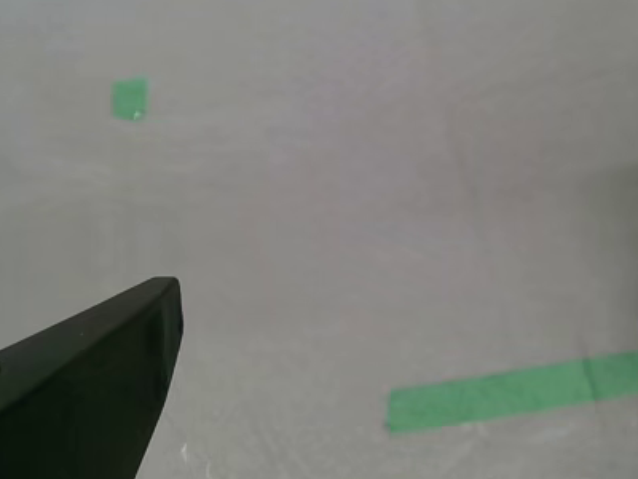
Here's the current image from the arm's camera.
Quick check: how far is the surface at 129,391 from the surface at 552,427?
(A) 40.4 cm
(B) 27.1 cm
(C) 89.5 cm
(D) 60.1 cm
(B) 27.1 cm
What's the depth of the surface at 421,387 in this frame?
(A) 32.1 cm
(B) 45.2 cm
(A) 32.1 cm
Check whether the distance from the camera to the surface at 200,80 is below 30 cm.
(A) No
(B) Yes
(A) No
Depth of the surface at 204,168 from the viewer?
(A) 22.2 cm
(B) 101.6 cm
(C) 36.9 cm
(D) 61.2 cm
(C) 36.9 cm
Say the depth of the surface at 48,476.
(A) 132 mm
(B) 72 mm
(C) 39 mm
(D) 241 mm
(B) 72 mm
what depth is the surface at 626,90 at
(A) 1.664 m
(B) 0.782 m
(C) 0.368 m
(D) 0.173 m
(C) 0.368 m
